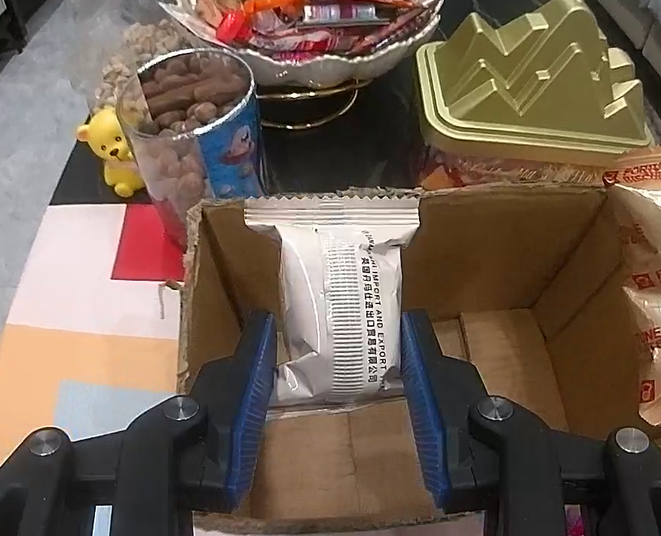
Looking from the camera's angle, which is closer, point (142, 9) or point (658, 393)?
point (658, 393)

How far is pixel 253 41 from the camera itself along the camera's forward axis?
369 millimetres

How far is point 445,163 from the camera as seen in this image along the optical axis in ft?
1.117

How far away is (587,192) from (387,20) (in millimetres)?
251

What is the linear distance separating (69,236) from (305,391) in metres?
0.362

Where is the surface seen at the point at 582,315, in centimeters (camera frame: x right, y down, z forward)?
(16.5, 3.6, 27.4)

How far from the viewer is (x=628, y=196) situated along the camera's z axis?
104mm

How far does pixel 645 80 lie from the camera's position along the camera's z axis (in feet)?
3.582

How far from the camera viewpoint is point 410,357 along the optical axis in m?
0.101

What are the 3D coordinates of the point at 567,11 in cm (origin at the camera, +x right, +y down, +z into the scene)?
(17.0, -17.6, 25.9)

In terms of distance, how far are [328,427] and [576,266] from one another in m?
0.192

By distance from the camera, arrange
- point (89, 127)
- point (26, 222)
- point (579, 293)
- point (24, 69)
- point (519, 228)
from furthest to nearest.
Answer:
point (24, 69)
point (26, 222)
point (89, 127)
point (579, 293)
point (519, 228)

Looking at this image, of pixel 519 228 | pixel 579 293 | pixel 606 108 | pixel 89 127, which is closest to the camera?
pixel 519 228

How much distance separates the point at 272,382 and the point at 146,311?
273 mm

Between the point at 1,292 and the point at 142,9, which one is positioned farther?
the point at 1,292

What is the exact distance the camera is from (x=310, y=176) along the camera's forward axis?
0.422 m

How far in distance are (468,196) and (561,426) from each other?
7.74 inches

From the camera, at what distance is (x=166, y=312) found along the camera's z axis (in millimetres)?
347

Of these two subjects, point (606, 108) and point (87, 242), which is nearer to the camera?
point (606, 108)

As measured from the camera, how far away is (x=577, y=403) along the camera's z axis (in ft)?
0.925

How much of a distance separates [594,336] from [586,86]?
0.179m

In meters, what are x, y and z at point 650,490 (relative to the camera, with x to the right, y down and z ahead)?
(0.051, 0.038, 0.055)

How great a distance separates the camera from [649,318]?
0.361ft
